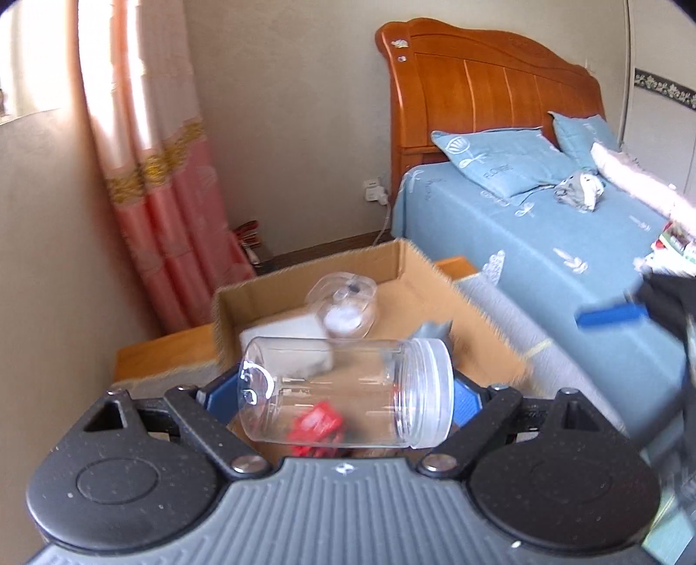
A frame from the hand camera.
Tell me how far into the scene the blue bed at (544,244) sits, measured from the camera. Measure in centimetres. about 74 centimetres
Give a pixel on a cardboard box, and its distance along the optical axis in centimetres. (418,270), 40 centimetres
